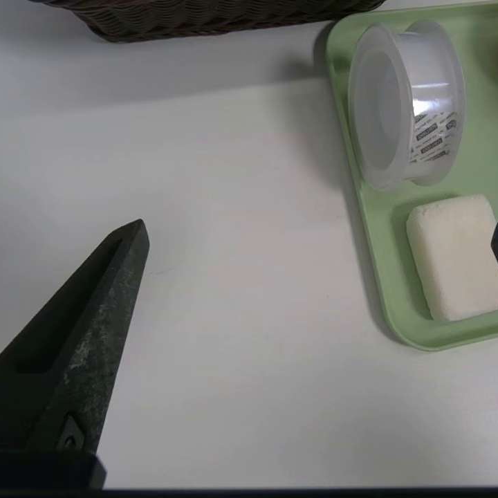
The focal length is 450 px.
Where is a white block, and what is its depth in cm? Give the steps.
Location: (452, 223)
Edge pixels: (444, 199), (473, 316)
Span in the image = √((473 - 444)² + (316 - 199)²) = 121 px
Physical span ≈ 8.4 cm
Distance = focal length · physical span / span in the image = 450 · 8.4 / 121 = 31.2 cm
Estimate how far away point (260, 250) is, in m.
0.329
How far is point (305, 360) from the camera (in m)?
0.320
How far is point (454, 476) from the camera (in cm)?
31.8
